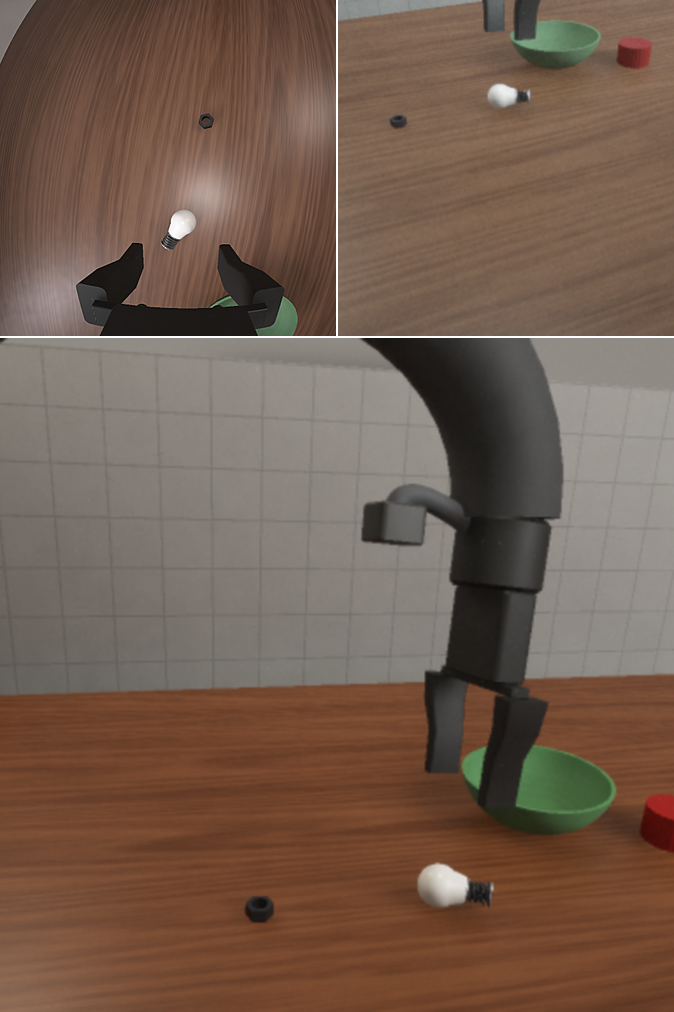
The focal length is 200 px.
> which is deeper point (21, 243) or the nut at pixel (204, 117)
point (21, 243)
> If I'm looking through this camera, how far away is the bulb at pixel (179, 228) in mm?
approximately 206mm
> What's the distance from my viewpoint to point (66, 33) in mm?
approximately 322mm
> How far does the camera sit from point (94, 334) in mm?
approximately 244mm
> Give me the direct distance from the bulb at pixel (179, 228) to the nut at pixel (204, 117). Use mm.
approximately 131mm
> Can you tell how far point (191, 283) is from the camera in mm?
approximately 222mm
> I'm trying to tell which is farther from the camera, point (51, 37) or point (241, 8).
point (51, 37)
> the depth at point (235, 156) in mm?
approximately 226mm
